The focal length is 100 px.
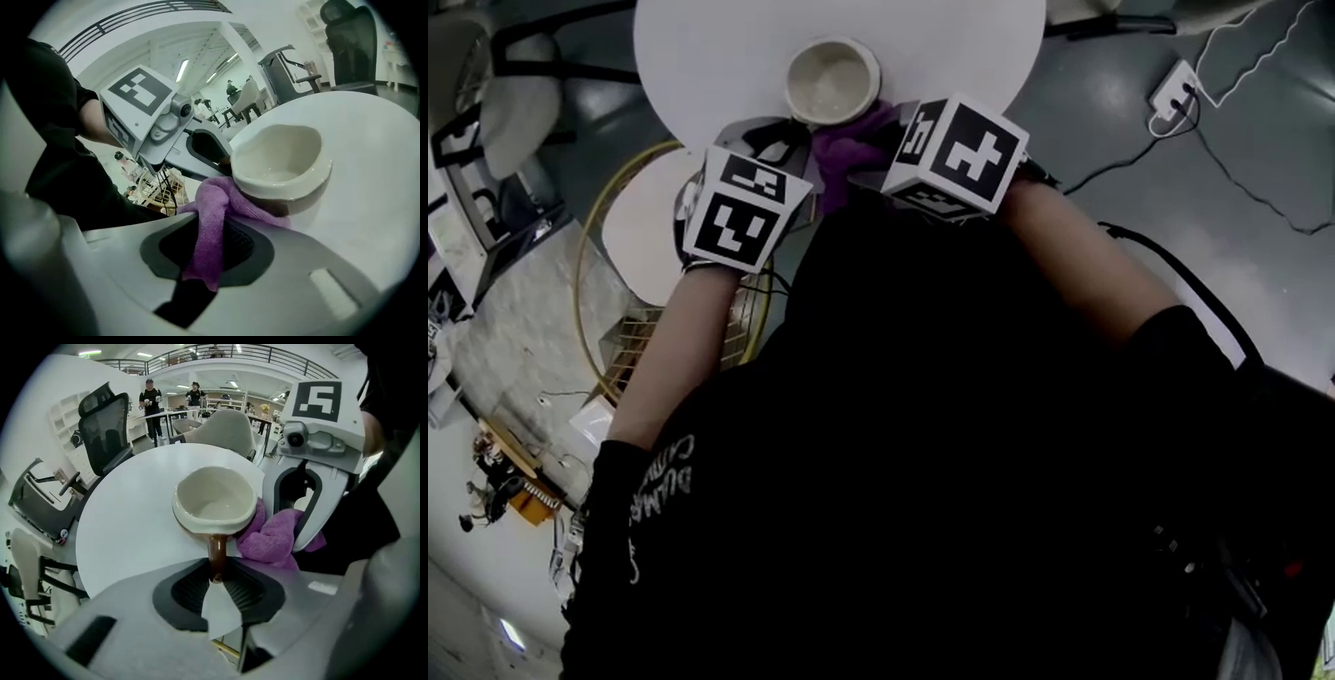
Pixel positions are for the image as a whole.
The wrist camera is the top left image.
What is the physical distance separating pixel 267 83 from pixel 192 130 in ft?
8.556

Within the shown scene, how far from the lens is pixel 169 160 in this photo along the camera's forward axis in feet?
0.401

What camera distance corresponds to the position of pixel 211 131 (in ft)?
0.533

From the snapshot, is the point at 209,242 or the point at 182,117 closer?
the point at 209,242

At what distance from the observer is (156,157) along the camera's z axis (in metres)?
0.115

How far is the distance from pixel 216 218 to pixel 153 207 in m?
1.534

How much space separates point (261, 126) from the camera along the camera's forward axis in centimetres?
27.4

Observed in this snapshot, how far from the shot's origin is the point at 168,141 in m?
0.124

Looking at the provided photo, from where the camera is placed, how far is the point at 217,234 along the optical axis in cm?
7.7

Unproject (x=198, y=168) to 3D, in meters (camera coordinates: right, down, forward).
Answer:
(-0.015, 0.006, 0.129)

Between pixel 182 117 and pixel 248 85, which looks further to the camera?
pixel 248 85

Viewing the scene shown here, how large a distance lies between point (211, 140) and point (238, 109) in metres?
1.101

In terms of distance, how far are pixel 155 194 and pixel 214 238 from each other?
133.6 cm

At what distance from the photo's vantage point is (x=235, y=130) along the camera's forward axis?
0.965 metres

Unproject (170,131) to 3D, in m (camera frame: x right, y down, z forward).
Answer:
(-0.052, -0.043, 0.119)

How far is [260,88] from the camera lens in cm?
181.1
